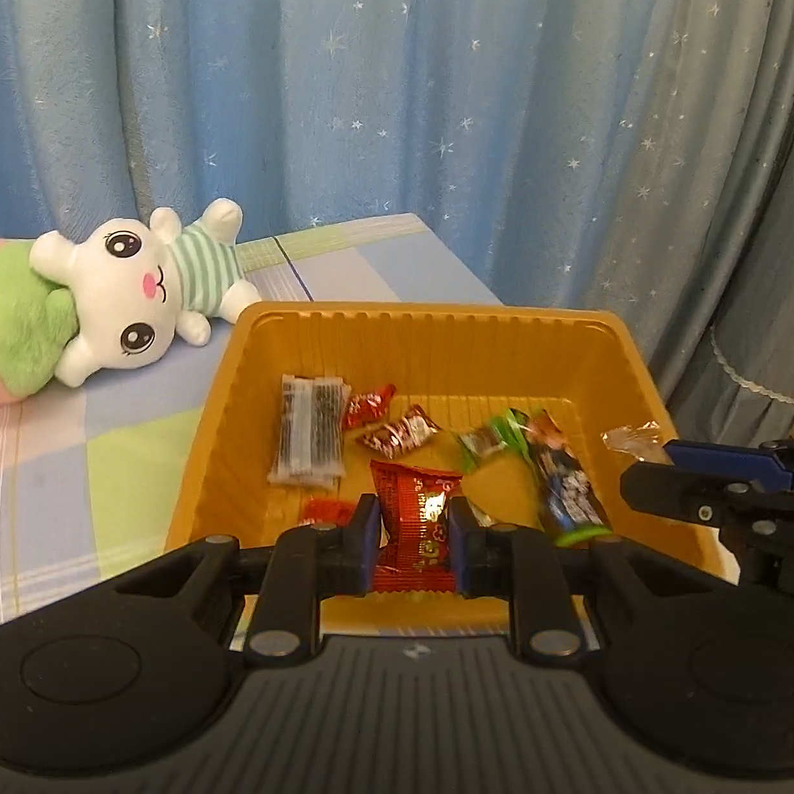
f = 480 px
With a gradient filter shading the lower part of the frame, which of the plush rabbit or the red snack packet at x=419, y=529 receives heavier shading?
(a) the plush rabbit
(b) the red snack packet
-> (b)
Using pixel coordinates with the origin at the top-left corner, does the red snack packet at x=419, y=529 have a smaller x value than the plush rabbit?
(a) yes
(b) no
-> (b)
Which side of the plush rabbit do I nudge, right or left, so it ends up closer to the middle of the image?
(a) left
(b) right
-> (a)
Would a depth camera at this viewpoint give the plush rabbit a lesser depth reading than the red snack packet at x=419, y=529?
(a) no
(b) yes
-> (a)
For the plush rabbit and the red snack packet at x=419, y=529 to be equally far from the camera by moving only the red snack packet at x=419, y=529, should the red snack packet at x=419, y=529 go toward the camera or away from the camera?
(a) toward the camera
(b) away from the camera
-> (b)
